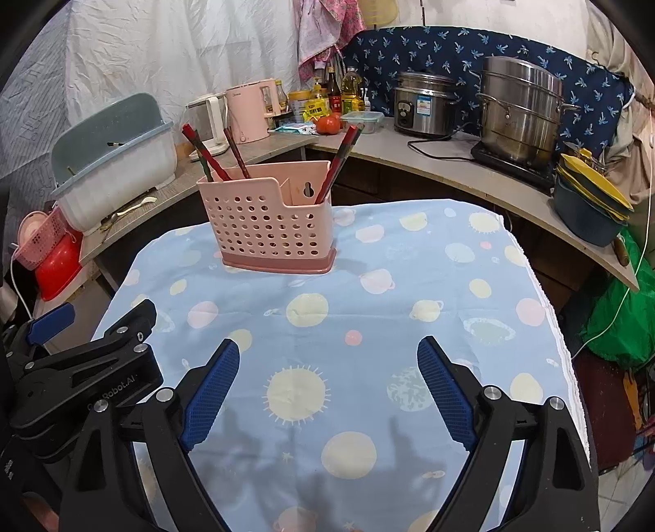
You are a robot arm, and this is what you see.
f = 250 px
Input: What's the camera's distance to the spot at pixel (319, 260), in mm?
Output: That's 356mm.
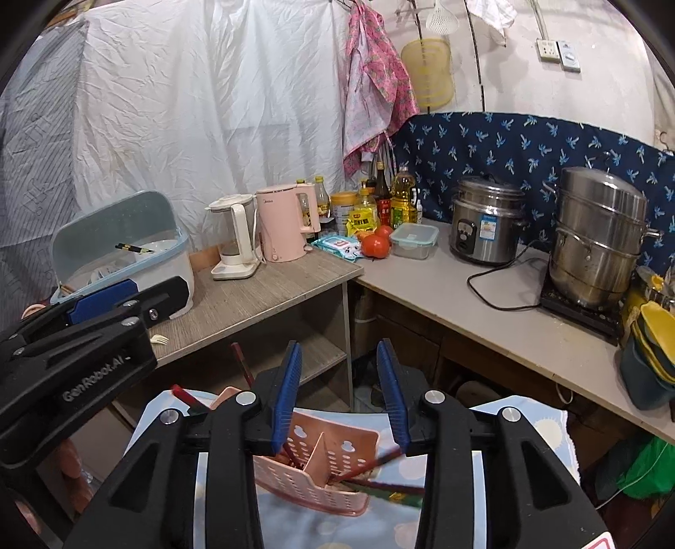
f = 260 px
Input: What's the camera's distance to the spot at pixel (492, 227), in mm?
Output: That's 671mm.
